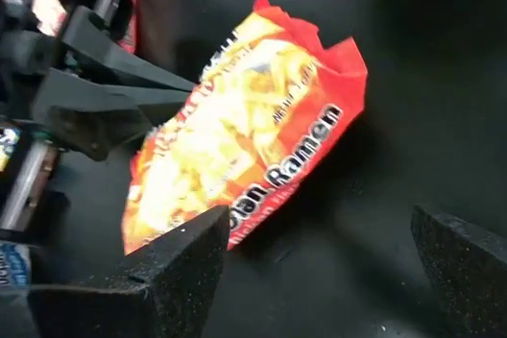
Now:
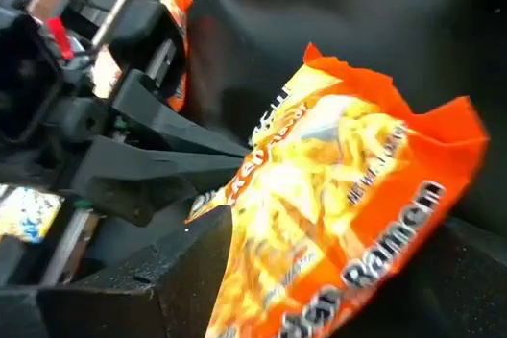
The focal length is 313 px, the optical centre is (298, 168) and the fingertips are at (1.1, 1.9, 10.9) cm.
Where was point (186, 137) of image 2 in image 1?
[139, 74]
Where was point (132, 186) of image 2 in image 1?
[88, 121]
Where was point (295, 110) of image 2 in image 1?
[240, 50]
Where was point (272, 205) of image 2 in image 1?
[215, 125]
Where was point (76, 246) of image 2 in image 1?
[37, 176]
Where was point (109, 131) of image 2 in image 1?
[61, 67]
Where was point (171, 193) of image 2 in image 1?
[127, 128]
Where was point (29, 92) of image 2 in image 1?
out of view
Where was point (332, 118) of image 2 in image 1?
[269, 56]
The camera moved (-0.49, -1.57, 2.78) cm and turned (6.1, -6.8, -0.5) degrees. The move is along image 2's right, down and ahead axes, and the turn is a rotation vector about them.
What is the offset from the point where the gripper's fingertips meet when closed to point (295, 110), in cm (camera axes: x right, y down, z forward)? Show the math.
Match in image 1: (240, 50)
Lens distortion: small
With the camera's turn undone = (240, 50) rotated by (-6.1, 6.8, 0.5) degrees = (280, 88)
Shift in y = 88 - 110 = -22 px
Pixels from centre = 88 - 168 = -80 px
Depth = (focal length * move down - pixels from centre * move ahead) / shift = (313 * (-1.57) - (-80) * 2.78) / (-22) = (-491.41 - (-222.4)) / (-22) = -269.01 / (-22) = 12.2 cm
Right of the camera = (x - centre x) * depth / focal length = (295 - 298) * 12.2 / 313 = -0.1 cm
Down from the camera = (y - centre y) * depth / focal length = (110 - 168) * 12.2 / 313 = -2.3 cm
Offset = (right, down, depth) - fingertips = (-0.1, -2.3, 12.2) - (1.1, 1.9, 10.9) = (-1.2, -4.2, 1.3) cm
Between the fingers? no
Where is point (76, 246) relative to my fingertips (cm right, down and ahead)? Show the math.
Match in image 1: (37, 176)
Lens distortion: small
With the camera's turn undone = (37, 176) rotated by (-6.1, 6.8, 0.5) degrees = (93, 206)
Shift in y = 206 - 246 = -40 px
Pixels from centre = 206 - 168 = 38 px
Depth = (focal length * move down - pixels from centre * move ahead) / shift = (313 * (-1.57) - 38 * 2.78) / (-40) = (-491.41 - 105.64) / (-40) = -597.05 / (-40) = 14.9 cm
Right of the camera ≈ -10.7 cm
Down from the camera ≈ 3.8 cm
Offset = (right, down, depth) - fingertips = (-10.7, 3.8, 14.9) - (1.1, 1.9, 10.9) = (-11.8, 1.9, 4.0) cm
Between the fingers? no
